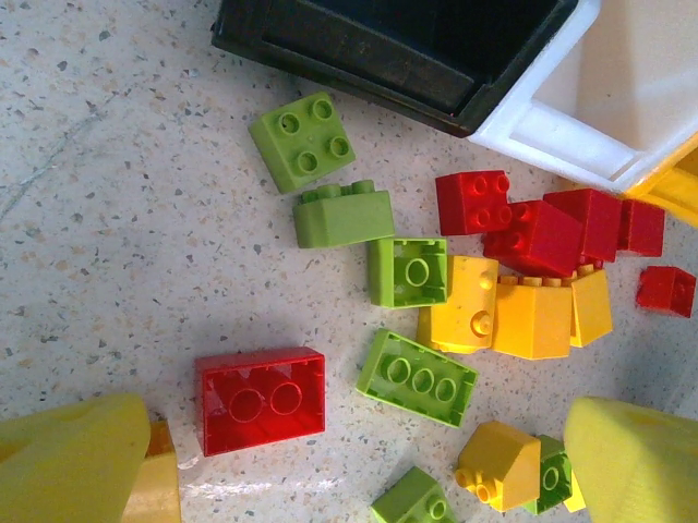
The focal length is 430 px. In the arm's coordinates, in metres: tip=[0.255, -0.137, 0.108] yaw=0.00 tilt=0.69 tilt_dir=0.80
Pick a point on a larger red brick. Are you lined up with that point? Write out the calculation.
Larger red brick: pixel (260, 400)
Where the gripper would land, going straight down: (245, 347)
Gap right in the picture ≈ 0.003 m
Gap up in the picture ≈ -0.019 m
Picture right, in the arm's axes = (cos(yaw), sin(yaw)) = (cos(0.00), sin(0.00)) = (1.000, 0.000)
Picture up, in the arm's axes = (-sin(yaw), cos(yaw)) = (0.000, 1.000)
Move = gap right × picture right + gap up × picture up = 0.003 × (1.000, 0.000) + (-0.019) × (0.000, 1.000) = (0.003, -0.019) m
Goal = tip + move = (0.255, -0.137) + (0.003, -0.019) = (0.258, -0.156) m
Distance to move = √(0.003² + (-0.019)²) = 0.019 m
Lined up (within 0.02 m)? 0.019 < 0.02, so yes
